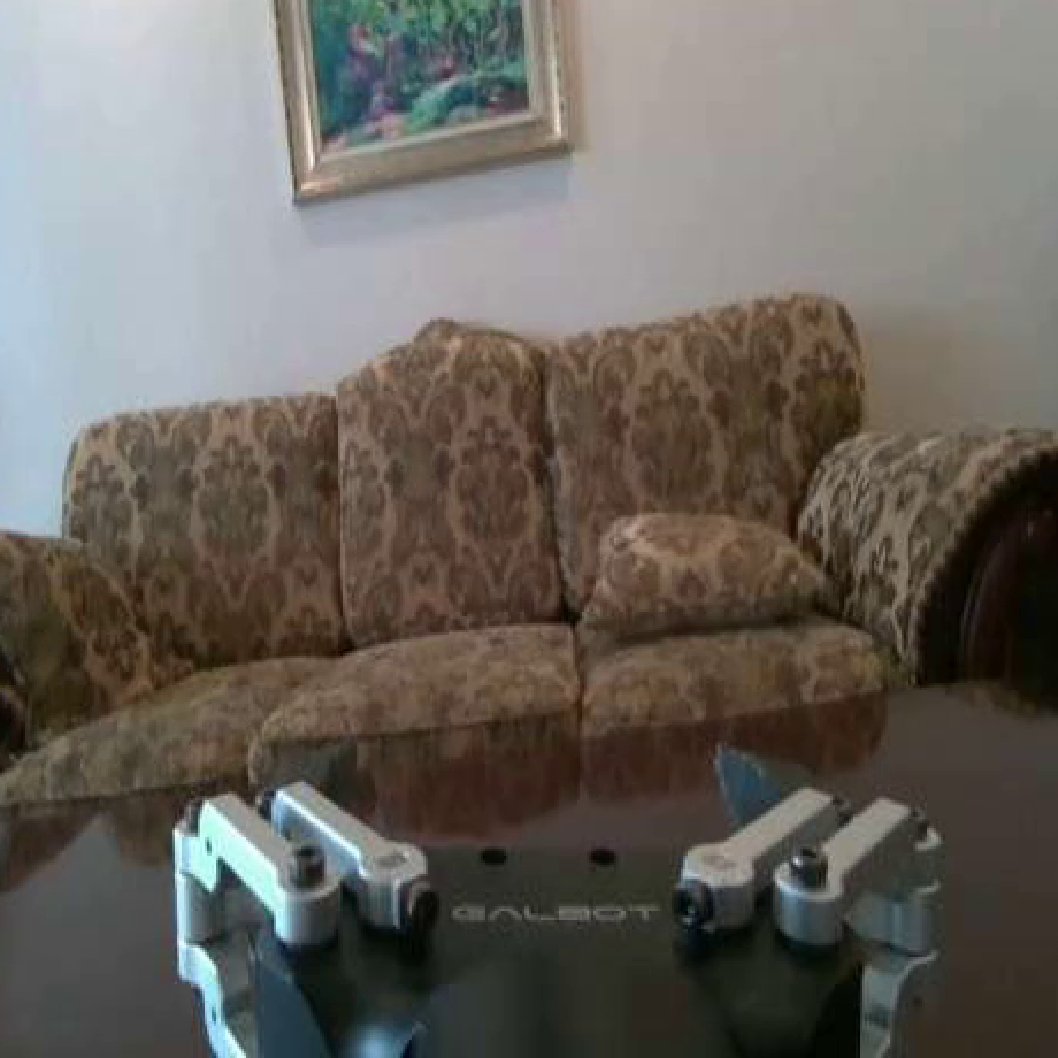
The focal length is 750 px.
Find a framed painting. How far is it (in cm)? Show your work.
Location: (422, 58)
Edges: (283, 77), (560, 54)
Apparent span = √((560 − 283)² + (77 − 54)²) = 278 px
Real span ≈ 77.8 cm
Depth = focal length × real span ÷ apparent span = 750 × 77.8 ÷ 278 = 209.9 cm
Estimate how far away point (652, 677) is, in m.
1.223
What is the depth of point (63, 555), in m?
1.589
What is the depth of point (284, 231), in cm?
214.9
